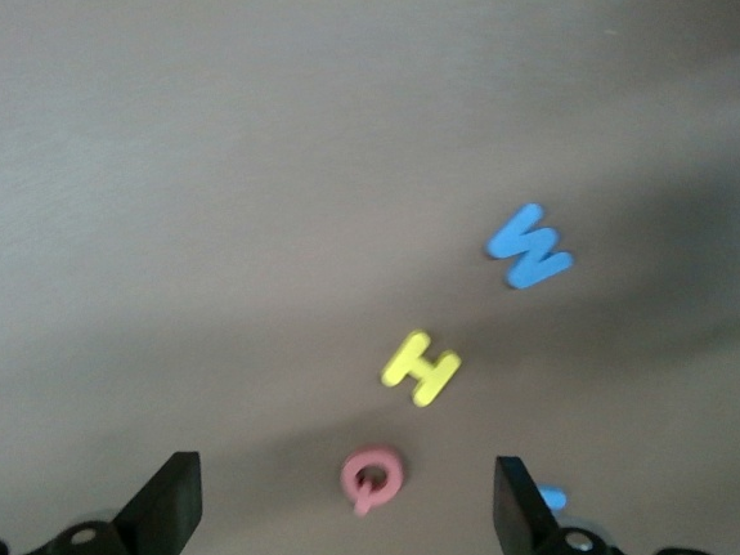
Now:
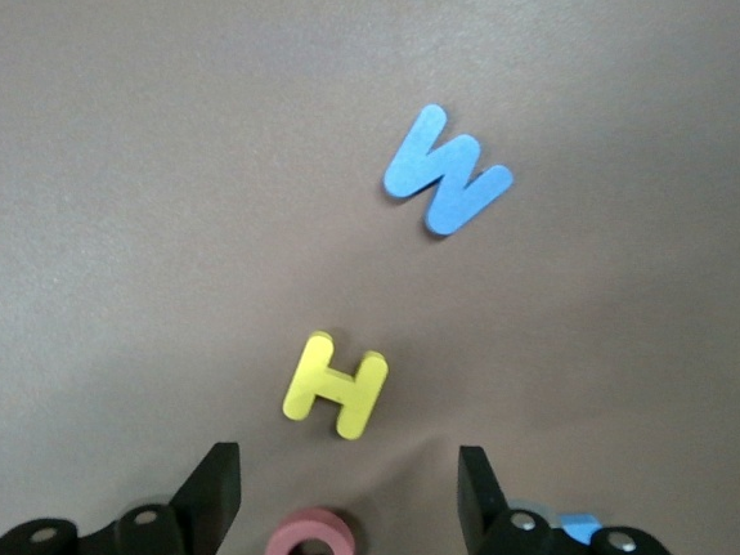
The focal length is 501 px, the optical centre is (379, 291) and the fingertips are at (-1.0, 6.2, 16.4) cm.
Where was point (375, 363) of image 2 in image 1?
[451, 360]
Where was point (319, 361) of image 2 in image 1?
[414, 351]
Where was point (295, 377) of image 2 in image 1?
[394, 358]
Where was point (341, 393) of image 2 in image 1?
[424, 375]
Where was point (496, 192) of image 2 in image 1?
[558, 269]
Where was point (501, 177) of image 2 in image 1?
[565, 259]
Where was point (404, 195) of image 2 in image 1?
[497, 257]
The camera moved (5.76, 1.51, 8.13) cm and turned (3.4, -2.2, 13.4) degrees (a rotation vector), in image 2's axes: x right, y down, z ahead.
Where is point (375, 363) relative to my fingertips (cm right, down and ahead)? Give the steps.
In image 1: (451, 360)
Lens distortion: small
With the camera's turn undone = (451, 360) rotated by (-3.4, 2.2, -13.4) degrees = (489, 370)
Disparity in x = 489 - 375 = 114 px
Pixels from centre = 489 - 379 = 110 px
Depth = (focal length · move right - pixels from centre · move ahead) / disparity = (501 · 5.76 - 110 · 8.13) / 114 = (2885.76 - 894.3) / 114 = 1991.46 / 114 = 17.5 cm
Right of the camera = (x - centre x) · depth / focal length = (375 - 379) · 17.5 / 501 = -0.1 cm
Down from the camera = (y - centre y) · depth / focal length = (363 - 291) · 17.5 / 501 = 2.5 cm
Offset = (right, down, depth) - fingertips = (-0.1, 2.5, 17.5) - (-1.0, 6.2, 16.4) = (0.9, -3.7, 1.1) cm
Between the fingers? no
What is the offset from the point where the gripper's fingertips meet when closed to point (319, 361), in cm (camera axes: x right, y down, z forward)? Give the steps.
In image 1: (414, 351)
Lens distortion: small
With the camera's turn undone = (414, 351) rotated by (-3.4, 2.2, -13.4) degrees = (450, 369)
Disparity in x = 450 - 319 = 131 px
Pixels from centre = 450 - 379 = 71 px
Depth = (focal length · move right - pixels from centre · move ahead) / disparity = (501 · 5.76 - 71 · 8.13) / 131 = (2885.76 - 577.23) / 131 = 2308.53 / 131 = 17.6 cm
Right of the camera = (x - centre x) · depth / focal length = (319 - 379) · 17.6 / 501 = -2.1 cm
Down from the camera = (y - centre y) · depth / focal length = (361 - 291) · 17.6 / 501 = 2.5 cm
Offset = (right, down, depth) - fingertips = (-2.1, 2.5, 17.6) - (-1.0, 6.2, 16.4) = (-1.1, -3.7, 1.2) cm
Between the fingers? no
